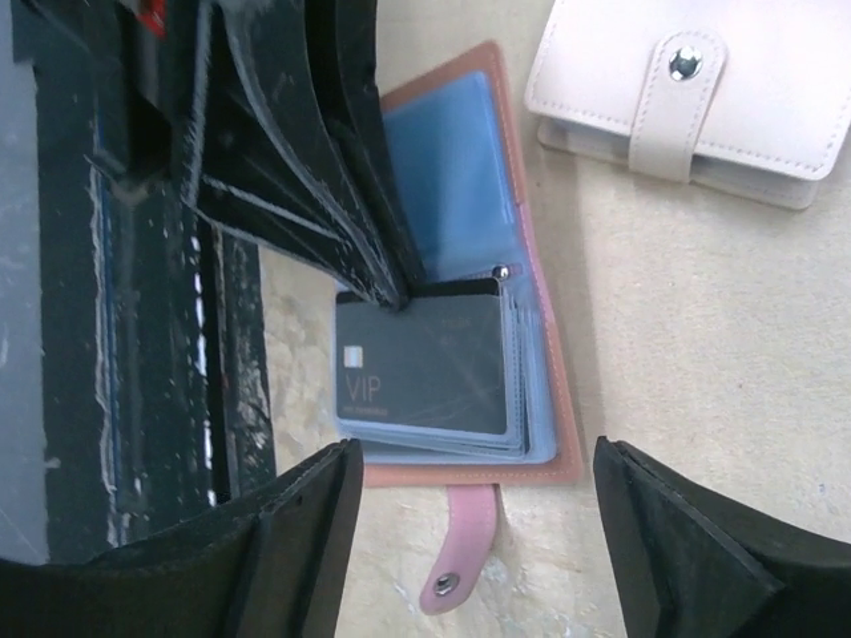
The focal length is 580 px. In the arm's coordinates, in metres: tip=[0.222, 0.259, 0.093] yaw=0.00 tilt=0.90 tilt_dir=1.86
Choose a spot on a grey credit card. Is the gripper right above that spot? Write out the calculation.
Grey credit card: pixel (419, 366)
Where the gripper would land: (532, 447)
Offset right in the picture ≈ -0.045 m
Offset up in the picture ≈ 0.029 m
Picture right, in the arm's axes = (cos(yaw), sin(yaw)) = (cos(0.00), sin(0.00)) = (1.000, 0.000)
Picture up, in the arm's axes = (-sin(yaw), cos(yaw)) = (0.000, 1.000)
Move = offset right * picture right + offset up * picture up = -0.045 * (1.000, 0.000) + 0.029 * (0.000, 1.000) = (-0.045, 0.029) m
Goal = tip + move = (0.222, 0.259) + (-0.045, 0.029) = (0.177, 0.288) m
Length of the move = sqrt((-0.045)^2 + 0.029^2) = 0.054 m
Lined up (within 0.02 m)? 0.054 >= 0.02, so no
